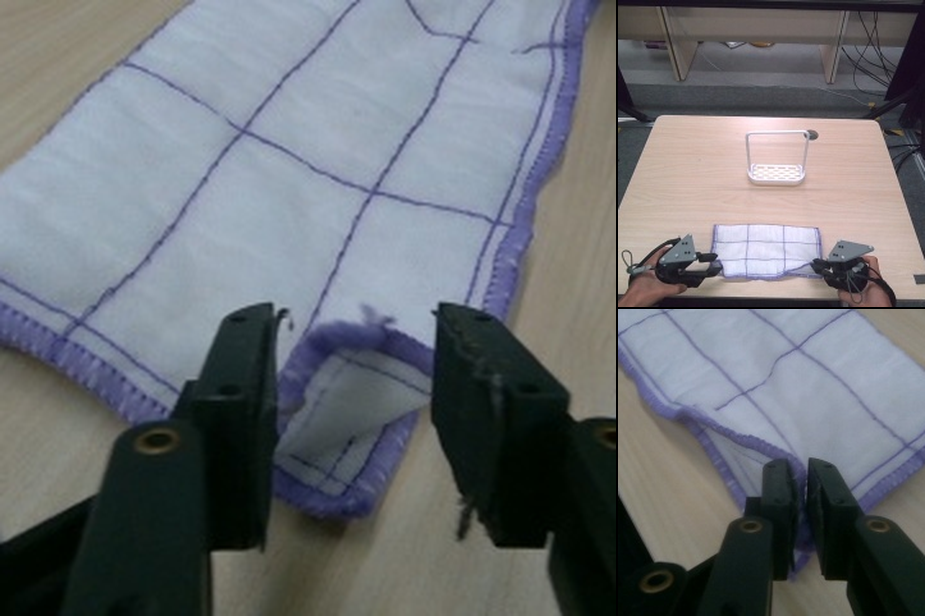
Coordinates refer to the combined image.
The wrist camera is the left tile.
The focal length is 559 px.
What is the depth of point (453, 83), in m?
0.21
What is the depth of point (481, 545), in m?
0.12
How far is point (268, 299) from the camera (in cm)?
14.7
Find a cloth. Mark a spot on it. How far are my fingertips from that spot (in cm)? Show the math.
Where the fingertips would meet: pixel (360, 344), depth ~ 11.4 cm
Cloth: pixel (283, 193), depth ~ 17.0 cm
Forward = object depth - fingertip depth = 17.0 - 11.4 = 5.6 cm
Right of the fingertips ~ -1.9 cm
Down from the fingertips ~ -4.2 cm
Distance = sqrt(forward**2 + right**2 + down**2) = sqrt(5.6**2 + (-1.9)**2 + (-4.2)**2) = 7.3 cm
